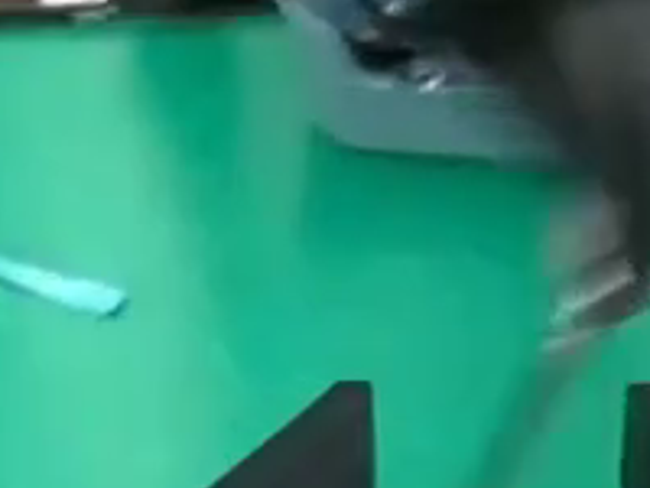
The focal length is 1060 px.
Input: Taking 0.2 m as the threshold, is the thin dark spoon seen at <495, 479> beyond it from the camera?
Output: Yep.
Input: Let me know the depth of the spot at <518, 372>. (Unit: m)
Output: Approximately 0.594 m.
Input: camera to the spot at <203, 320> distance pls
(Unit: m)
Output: Approximately 0.619 m.
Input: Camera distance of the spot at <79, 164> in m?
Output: Approximately 0.699 m.
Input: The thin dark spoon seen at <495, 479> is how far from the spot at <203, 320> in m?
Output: Approximately 0.192 m.
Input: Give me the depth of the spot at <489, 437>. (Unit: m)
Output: Approximately 0.567 m.
